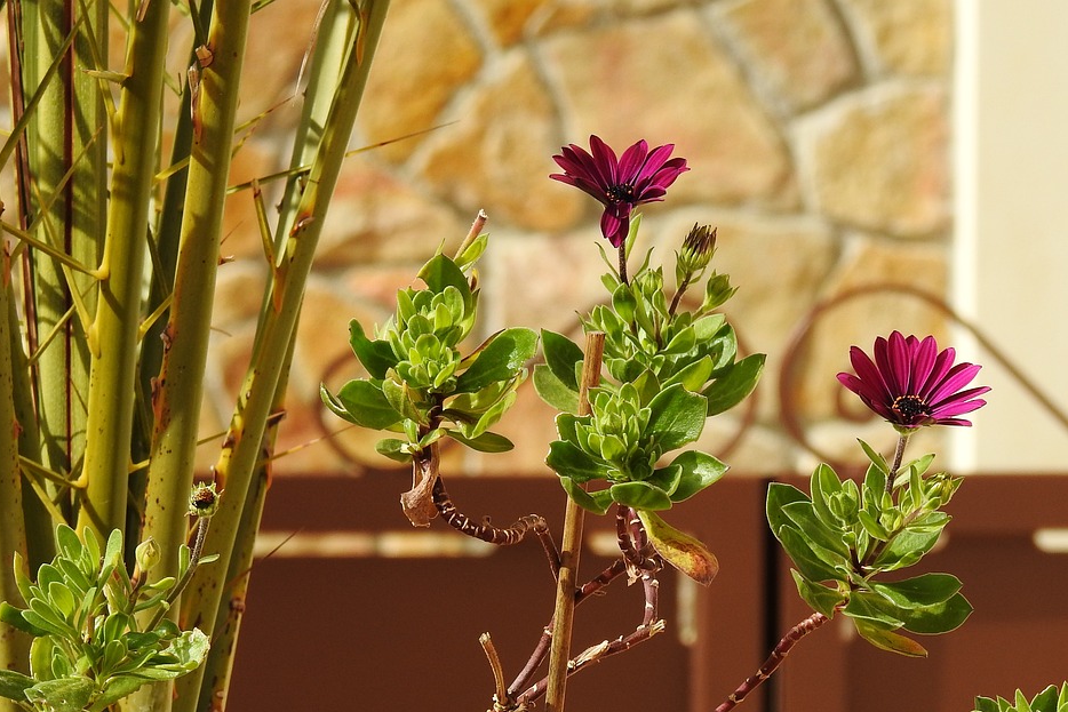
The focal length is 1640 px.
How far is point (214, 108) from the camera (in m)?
0.728
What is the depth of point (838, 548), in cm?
65.0
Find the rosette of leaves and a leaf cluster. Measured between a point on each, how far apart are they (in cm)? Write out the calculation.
Rosette of leaves: at (646, 405), depth ≈ 64.5 cm
Leaf cluster: at (80, 663), depth ≈ 62.7 cm
Difference in the image plane ≈ 23.9 cm
Depth difference = 64.5 - 62.7 = 1.8 cm
Distance = √(difference in the image plane² + depth difference²) = √(23.9² + 1.8²) = 24.0 cm
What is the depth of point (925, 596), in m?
0.640
